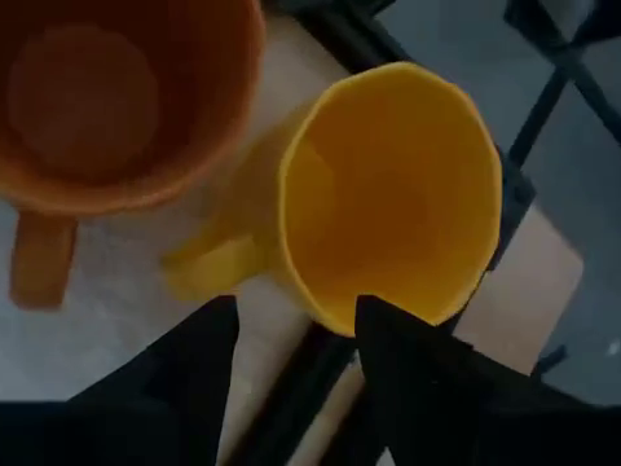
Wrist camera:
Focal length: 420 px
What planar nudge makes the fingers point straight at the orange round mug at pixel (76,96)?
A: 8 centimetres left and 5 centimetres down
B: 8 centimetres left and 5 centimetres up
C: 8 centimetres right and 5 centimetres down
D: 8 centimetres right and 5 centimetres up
B
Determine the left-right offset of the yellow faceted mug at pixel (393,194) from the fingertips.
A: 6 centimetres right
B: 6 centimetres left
A
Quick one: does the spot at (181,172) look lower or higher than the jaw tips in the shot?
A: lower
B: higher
B
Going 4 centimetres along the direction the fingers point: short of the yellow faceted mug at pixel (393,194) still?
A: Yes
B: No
A
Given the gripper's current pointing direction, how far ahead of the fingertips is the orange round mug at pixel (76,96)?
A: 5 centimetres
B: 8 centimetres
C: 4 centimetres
B
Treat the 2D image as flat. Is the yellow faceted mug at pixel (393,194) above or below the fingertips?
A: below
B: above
B
